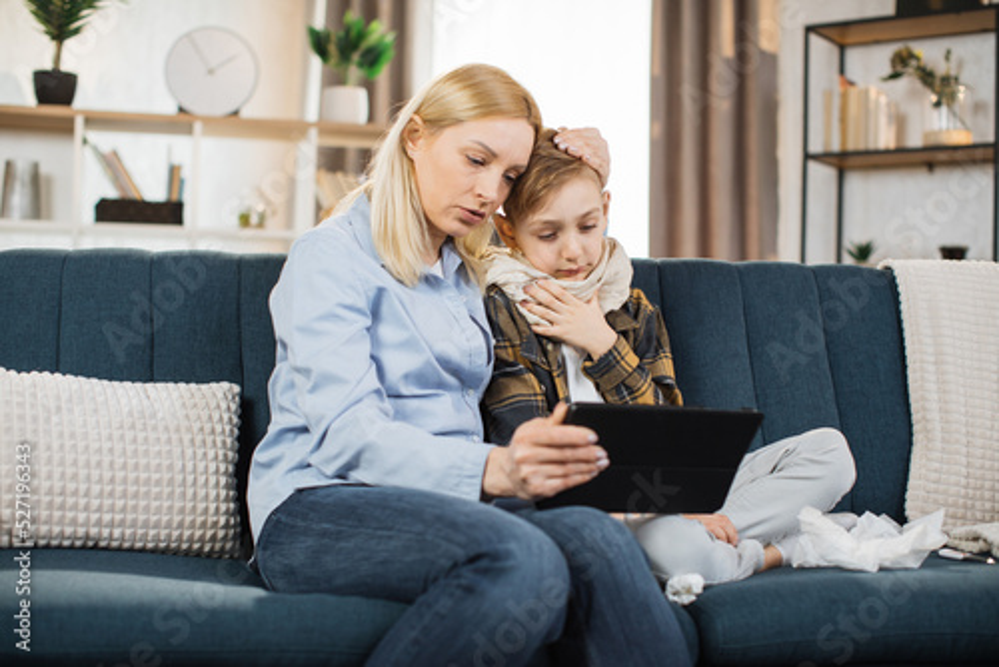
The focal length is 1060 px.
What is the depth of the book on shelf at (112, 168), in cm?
343.8
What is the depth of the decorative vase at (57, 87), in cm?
337.1
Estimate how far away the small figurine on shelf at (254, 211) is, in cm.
359.4
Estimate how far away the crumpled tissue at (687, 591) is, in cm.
141.9
